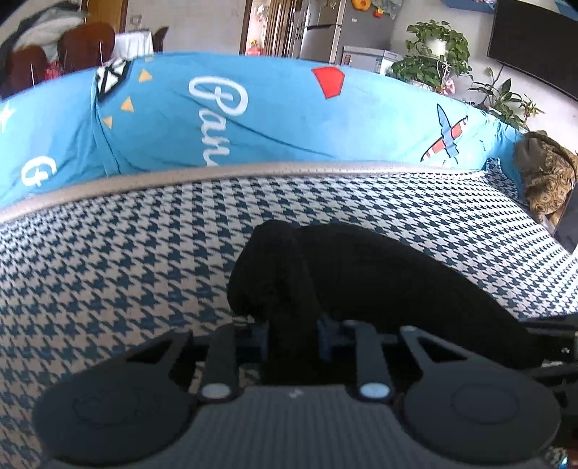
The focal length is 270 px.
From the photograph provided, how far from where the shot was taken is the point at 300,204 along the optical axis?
0.317 m

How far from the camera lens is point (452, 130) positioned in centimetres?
49.2

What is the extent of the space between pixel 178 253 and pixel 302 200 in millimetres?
161

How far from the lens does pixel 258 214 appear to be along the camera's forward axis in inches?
11.47

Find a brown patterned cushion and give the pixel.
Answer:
[545, 177]

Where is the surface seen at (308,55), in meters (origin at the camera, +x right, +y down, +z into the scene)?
(0.128, -1.822, 2.052)

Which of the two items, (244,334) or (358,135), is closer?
(244,334)

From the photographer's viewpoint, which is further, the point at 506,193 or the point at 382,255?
the point at 506,193

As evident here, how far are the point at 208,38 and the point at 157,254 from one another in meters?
4.063

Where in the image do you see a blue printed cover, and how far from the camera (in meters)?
(252, 115), 0.344 meters

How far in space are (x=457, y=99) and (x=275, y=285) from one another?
190.7 cm

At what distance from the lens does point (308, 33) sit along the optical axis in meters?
1.947

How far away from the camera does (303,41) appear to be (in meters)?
2.053

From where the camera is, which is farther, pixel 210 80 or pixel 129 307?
pixel 210 80

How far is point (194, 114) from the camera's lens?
313 mm

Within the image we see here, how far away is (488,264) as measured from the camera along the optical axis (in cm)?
29.3

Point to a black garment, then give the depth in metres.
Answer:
(361, 274), 0.141 metres

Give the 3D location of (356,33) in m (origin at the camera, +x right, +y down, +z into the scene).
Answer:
(0.499, -1.771, 1.634)

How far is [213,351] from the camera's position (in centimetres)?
7.9

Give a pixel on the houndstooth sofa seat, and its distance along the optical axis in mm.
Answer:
(108, 260), 211 mm

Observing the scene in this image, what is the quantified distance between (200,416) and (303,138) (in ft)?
1.303
